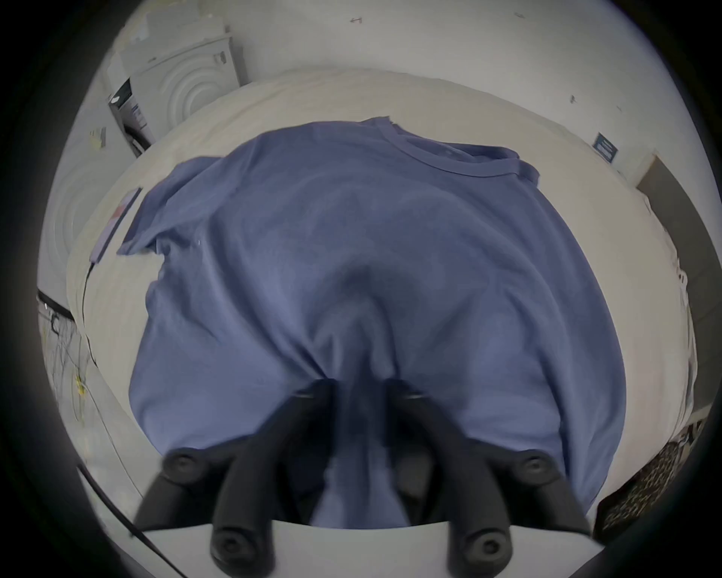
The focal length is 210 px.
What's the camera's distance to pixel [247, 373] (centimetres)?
Approximately 15.2 centimetres.
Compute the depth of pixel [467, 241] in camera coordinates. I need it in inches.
Pixel [467, 241] sits about 6.9 inches away.
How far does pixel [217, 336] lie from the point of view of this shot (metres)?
Close to 0.164 metres.
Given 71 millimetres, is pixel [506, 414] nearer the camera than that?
no
